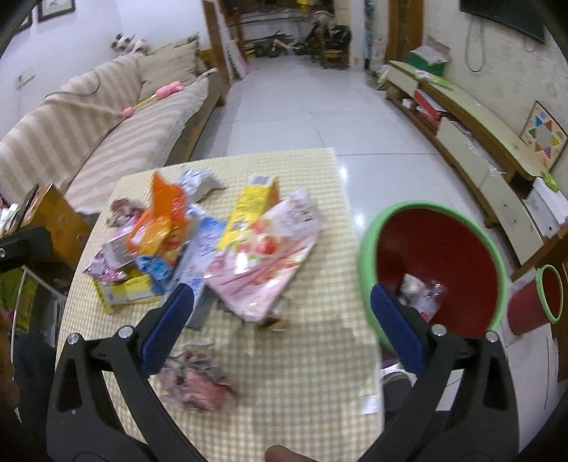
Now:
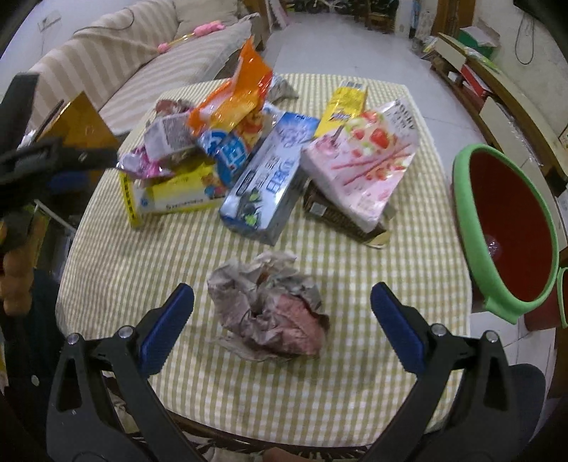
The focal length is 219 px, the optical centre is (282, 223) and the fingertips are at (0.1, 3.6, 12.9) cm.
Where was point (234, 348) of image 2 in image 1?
[172, 402]
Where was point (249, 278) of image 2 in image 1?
[176, 360]
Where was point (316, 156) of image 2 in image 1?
[208, 276]
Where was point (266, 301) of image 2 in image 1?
[186, 375]
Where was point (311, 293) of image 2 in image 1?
[214, 370]
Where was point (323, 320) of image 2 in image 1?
[226, 388]
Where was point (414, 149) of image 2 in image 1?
[312, 239]
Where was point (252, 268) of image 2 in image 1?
[178, 353]
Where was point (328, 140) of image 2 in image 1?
[218, 261]
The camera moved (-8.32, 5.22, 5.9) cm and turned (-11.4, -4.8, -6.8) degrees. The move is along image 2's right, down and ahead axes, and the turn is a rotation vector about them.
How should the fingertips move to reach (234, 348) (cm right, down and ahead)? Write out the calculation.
In image 1: (172, 402)
Lens distortion: too large to triangulate
Depth ≈ 12.2 cm
Right of the camera ≈ -3.1 cm
Down from the camera ≈ 8.1 cm
From the fingertips = (right, down, depth) − fingertips = (-3.1, 8.1, 12.2) − (0.1, 3.6, 12.9) = (-3.2, 4.5, -0.7) cm
Between the fingers? no
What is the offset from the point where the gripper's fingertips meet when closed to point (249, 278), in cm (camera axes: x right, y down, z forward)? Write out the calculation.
In image 1: (176, 360)
Lens distortion: too large to triangulate
Depth ≈ 13.6 cm
Right of the camera = (x − centre x) × depth ÷ focal length = (249 − 282) × 13.6 ÷ 219 = -2.0 cm
Down from the camera = (y − centre y) × depth ÷ focal length = (278 − 223) × 13.6 ÷ 219 = 3.4 cm
From the fingertips = (right, down, depth) − fingertips = (-2.0, 3.4, 13.6) − (0.1, 3.6, 12.9) = (-2.1, -0.2, 0.7) cm
Between the fingers? maybe
